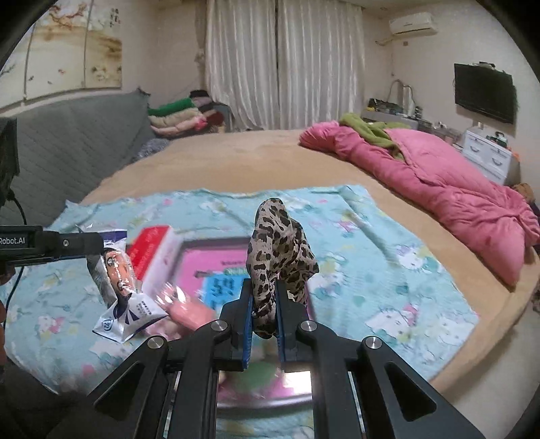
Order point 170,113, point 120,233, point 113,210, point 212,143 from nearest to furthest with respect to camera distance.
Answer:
1. point 120,233
2. point 113,210
3. point 212,143
4. point 170,113

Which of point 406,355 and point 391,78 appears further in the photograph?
point 391,78

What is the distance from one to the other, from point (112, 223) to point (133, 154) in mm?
1042

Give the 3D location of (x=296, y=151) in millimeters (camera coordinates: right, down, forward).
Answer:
(161, -428, 1060)

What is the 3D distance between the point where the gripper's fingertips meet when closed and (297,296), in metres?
0.03

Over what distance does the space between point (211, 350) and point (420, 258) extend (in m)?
0.46

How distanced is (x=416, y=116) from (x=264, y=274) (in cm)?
304.5

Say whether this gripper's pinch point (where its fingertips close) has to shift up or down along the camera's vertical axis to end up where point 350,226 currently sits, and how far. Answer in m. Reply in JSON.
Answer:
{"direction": "up", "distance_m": 0.047}

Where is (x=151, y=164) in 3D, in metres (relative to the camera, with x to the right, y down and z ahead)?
(-0.656, -0.380, 1.019)

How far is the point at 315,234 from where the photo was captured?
0.47m

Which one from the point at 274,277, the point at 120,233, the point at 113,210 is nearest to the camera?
the point at 274,277

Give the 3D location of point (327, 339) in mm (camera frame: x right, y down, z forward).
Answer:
(24, 42, 70)

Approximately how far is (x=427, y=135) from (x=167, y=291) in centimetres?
127.5

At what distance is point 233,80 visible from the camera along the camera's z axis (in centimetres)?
220.4

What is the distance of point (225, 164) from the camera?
90.2 cm

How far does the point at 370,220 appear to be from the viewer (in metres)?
0.48

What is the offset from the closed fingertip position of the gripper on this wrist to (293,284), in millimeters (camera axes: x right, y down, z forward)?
(19, 2, 17)

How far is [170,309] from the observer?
0.22m

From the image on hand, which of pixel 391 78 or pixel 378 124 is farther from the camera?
pixel 391 78

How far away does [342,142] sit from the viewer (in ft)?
2.93

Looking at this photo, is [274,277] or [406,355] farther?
[406,355]

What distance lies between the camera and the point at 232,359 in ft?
0.21

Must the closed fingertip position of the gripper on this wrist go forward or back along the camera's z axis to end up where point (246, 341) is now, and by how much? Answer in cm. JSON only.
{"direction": "back", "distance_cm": 5.6}

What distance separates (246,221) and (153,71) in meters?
2.75

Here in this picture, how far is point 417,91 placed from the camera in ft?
5.68

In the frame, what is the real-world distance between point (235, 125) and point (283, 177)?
88.17 inches

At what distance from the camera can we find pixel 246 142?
1.28m
